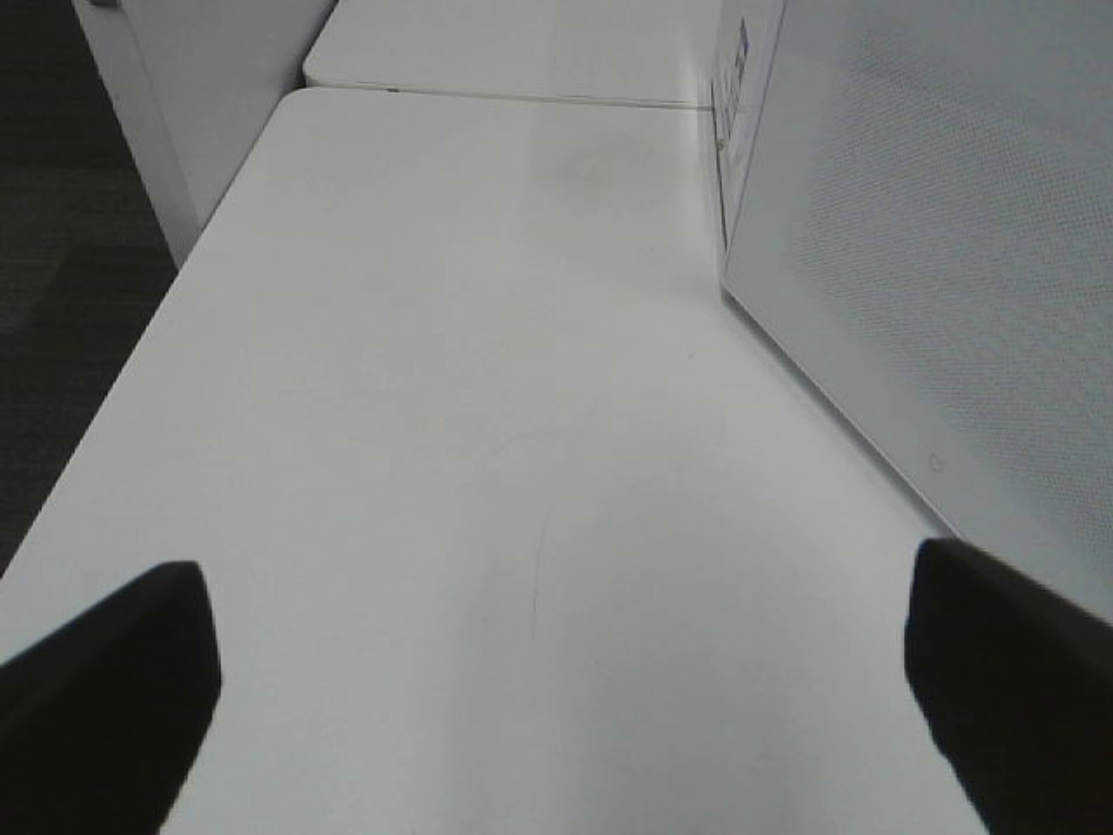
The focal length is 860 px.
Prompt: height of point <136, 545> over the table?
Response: 0 millimeters

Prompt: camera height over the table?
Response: 358 millimeters

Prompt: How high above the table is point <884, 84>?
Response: 178 millimeters

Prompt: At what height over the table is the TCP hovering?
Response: 248 millimeters

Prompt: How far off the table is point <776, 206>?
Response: 88 millimeters

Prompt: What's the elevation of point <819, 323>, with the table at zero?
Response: 47 millimeters

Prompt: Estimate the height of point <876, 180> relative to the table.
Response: 139 millimeters

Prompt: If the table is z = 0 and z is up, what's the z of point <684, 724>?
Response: 0 millimeters

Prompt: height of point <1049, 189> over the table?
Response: 181 millimeters

